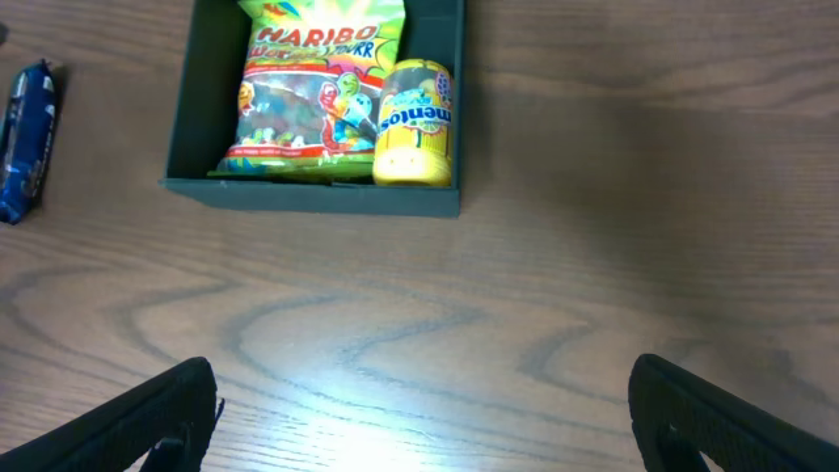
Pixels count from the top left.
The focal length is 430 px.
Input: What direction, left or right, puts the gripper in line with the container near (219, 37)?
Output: left
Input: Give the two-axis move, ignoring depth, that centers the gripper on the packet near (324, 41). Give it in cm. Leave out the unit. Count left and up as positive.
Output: [+7.9, +7.1]
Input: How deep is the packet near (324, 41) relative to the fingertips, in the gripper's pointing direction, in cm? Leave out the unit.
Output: 31.7
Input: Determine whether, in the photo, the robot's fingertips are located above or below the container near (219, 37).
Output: below
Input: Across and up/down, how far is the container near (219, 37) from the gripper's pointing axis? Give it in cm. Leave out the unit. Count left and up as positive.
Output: [+15.9, +7.4]
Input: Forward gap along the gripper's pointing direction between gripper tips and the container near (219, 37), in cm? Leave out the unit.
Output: 29.9
